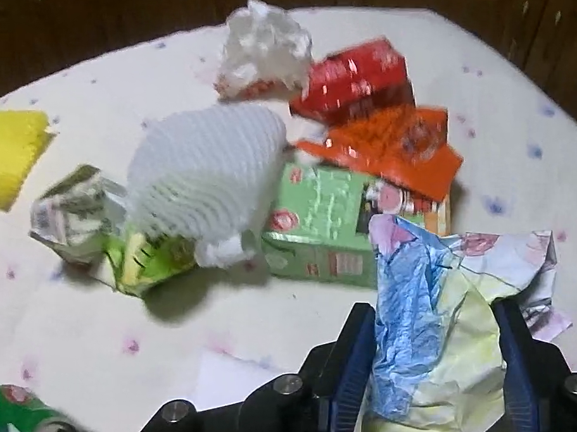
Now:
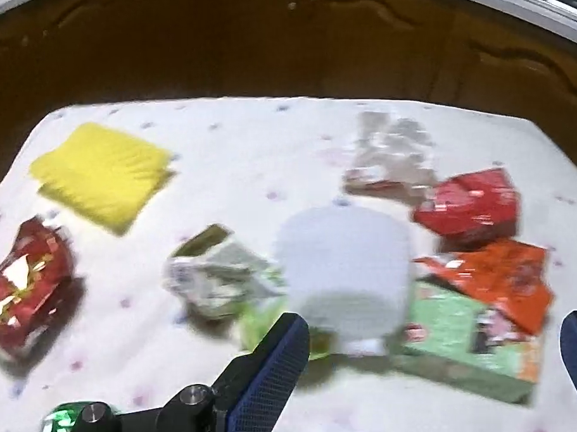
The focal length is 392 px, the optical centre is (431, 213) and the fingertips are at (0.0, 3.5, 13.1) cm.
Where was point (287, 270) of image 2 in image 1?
[137, 182]
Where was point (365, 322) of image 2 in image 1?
[219, 217]
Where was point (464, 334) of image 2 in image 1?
[347, 214]
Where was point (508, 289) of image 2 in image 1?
[399, 155]
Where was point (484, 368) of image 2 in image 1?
[374, 251]
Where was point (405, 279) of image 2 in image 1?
[260, 158]
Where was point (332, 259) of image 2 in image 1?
[184, 159]
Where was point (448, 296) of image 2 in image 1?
[325, 174]
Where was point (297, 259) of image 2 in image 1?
[147, 168]
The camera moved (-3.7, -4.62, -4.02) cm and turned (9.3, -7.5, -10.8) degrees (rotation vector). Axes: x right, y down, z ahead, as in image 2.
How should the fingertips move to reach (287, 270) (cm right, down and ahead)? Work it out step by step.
In image 1: (137, 182)
Lens distortion: too large to triangulate
Estimated depth ≈ 20.3 cm
Right of the camera ≈ -7.9 cm
Down from the camera ≈ 3.1 cm
From the fingertips = (right, down, depth) − fingertips = (-7.9, 3.1, 20.3) − (0.0, 3.5, 13.1) = (-7.9, -0.4, 7.2) cm
Between the fingers? no
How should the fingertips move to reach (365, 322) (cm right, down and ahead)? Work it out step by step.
In image 1: (219, 217)
Lens distortion: too large to triangulate
Estimated depth ≈ 19.6 cm
Right of the camera ≈ -3.4 cm
Down from the camera ≈ 5.7 cm
From the fingertips = (right, down, depth) − fingertips = (-3.4, 5.7, 19.6) − (0.0, 3.5, 13.1) = (-3.4, 2.2, 6.5) cm
Between the fingers? no
